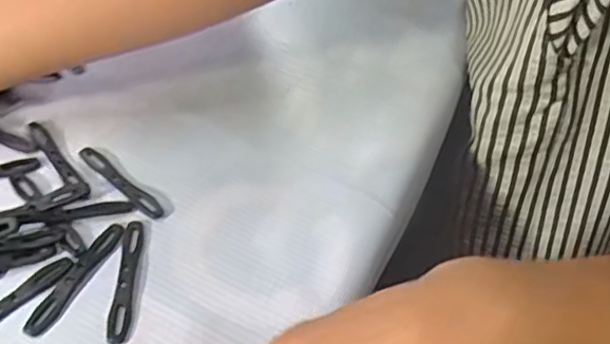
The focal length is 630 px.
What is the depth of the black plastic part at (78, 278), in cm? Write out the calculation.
Endpoints: (121, 225), (29, 335)
Actual size ~ 7.0 cm
Apparent size = sqrt((121 - 29)**2 + (335 - 225)**2) = 143 px
Distance = focal length * actual size / apparent size = 630 * 7.0 / 143 = 30.8 cm
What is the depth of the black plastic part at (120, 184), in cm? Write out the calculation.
Endpoints: (81, 149), (163, 217)
Actual size ~ 5.9 cm
Apparent size = sqrt((163 - 81)**2 + (217 - 149)**2) = 107 px
Distance = focal length * actual size / apparent size = 630 * 5.9 / 107 = 34.7 cm
